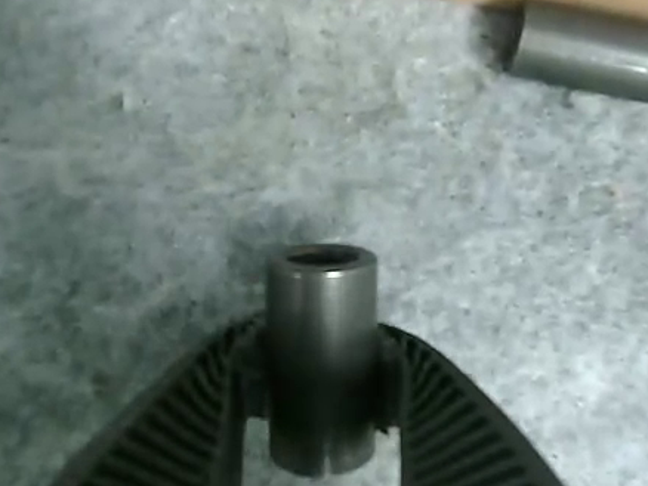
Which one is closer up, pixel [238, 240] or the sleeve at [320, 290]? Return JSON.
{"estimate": "sleeve at [320, 290]"}
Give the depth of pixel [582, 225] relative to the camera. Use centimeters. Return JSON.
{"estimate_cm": 14.9}
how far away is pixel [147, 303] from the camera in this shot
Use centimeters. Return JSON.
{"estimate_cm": 14.3}
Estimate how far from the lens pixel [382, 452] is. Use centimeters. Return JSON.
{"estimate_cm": 13.7}
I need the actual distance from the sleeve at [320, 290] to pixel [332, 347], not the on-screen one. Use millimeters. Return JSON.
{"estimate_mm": 10}
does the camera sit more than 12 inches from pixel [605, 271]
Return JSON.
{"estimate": false}
